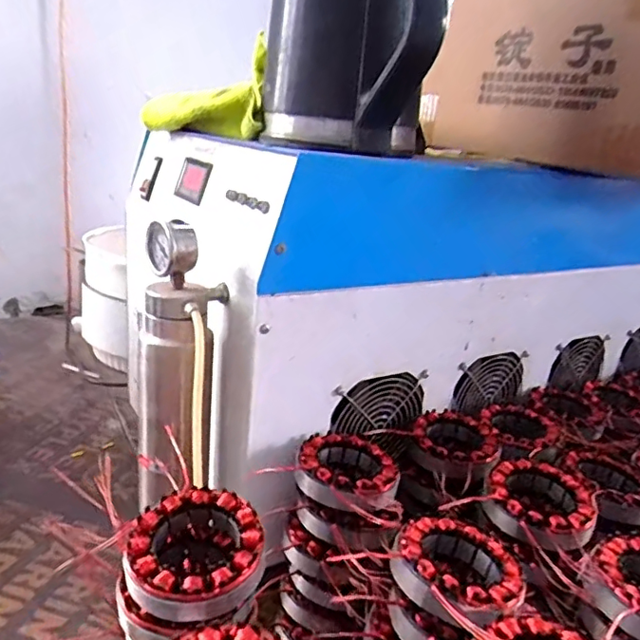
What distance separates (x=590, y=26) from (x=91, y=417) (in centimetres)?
79.8

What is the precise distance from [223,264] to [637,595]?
0.386 meters

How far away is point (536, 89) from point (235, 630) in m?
0.584

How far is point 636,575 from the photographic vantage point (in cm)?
42.9

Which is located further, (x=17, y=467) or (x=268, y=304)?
(x=17, y=467)

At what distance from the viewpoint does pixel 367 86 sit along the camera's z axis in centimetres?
46.2

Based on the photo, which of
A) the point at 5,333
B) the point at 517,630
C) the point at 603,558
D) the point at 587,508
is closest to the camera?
the point at 517,630

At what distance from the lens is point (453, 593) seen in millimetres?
352

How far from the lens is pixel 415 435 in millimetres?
549

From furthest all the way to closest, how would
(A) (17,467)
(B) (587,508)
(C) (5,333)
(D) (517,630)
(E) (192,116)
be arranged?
(C) (5,333) → (A) (17,467) → (E) (192,116) → (B) (587,508) → (D) (517,630)

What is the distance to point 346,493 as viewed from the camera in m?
0.440

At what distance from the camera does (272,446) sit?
0.507m

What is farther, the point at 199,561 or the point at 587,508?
the point at 587,508

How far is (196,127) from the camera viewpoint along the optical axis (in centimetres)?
60.0

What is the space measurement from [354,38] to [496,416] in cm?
41.0

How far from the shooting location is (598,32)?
0.555 m

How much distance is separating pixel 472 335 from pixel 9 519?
21.60 inches

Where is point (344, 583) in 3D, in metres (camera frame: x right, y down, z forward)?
(0.019, 0.209, 0.450)

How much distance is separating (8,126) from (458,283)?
99.1 centimetres

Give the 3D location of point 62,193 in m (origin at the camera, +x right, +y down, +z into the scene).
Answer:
(-0.541, -0.266, 1.189)

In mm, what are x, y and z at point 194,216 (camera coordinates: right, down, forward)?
(-122, -100, 548)

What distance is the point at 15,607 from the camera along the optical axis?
20.54 inches

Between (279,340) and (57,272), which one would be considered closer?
(279,340)
